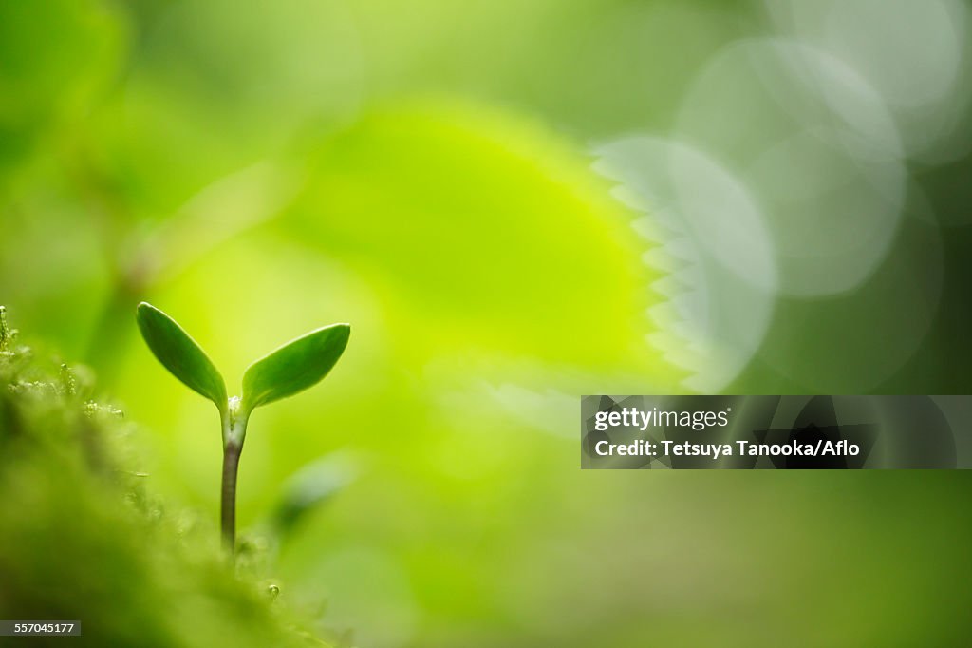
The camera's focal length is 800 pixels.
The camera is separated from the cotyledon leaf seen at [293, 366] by 9.0 centimeters.
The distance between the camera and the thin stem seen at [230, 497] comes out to 8.9 centimeters.
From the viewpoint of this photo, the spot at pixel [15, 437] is 7.0 centimeters away.
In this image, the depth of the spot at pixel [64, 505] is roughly 6.8 centimeters.
